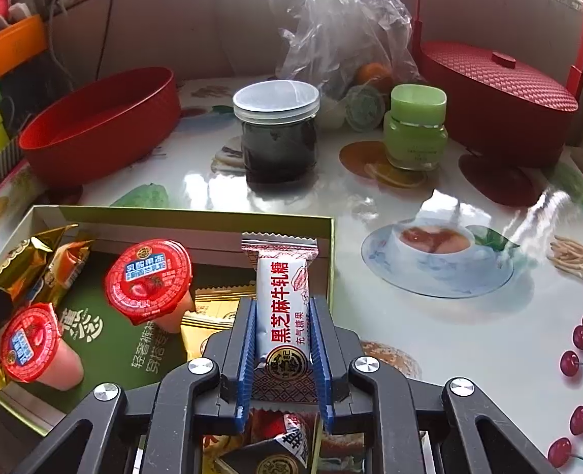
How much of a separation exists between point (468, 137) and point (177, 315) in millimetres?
301

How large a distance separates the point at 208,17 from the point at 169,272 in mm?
435

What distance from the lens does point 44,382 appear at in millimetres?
119

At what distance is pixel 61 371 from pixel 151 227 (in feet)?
0.355

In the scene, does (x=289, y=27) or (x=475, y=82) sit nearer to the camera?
(x=475, y=82)

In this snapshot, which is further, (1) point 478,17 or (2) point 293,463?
(1) point 478,17

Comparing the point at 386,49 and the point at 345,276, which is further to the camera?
the point at 386,49

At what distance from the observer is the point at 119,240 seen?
19.9cm

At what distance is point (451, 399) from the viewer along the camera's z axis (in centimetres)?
6.4

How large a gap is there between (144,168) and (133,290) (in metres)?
0.182

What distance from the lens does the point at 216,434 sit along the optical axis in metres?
0.068

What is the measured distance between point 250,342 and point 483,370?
0.131 meters

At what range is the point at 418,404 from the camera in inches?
2.70

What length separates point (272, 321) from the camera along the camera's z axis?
0.357 ft

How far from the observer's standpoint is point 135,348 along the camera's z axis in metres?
0.155

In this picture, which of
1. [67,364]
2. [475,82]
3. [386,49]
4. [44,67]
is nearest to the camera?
[67,364]

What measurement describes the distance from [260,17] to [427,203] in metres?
0.367

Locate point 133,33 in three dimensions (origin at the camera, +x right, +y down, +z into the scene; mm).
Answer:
(-267, -345, 398)

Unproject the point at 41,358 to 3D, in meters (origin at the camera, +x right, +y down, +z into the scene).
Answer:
(-0.118, 0.060, 0.106)

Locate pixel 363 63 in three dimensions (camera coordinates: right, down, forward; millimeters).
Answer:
(75, -174, 275)

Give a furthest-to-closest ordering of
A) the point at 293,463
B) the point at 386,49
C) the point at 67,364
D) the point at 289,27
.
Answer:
the point at 289,27 → the point at 386,49 → the point at 67,364 → the point at 293,463

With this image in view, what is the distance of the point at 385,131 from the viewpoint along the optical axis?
251mm

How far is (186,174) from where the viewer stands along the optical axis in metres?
0.263
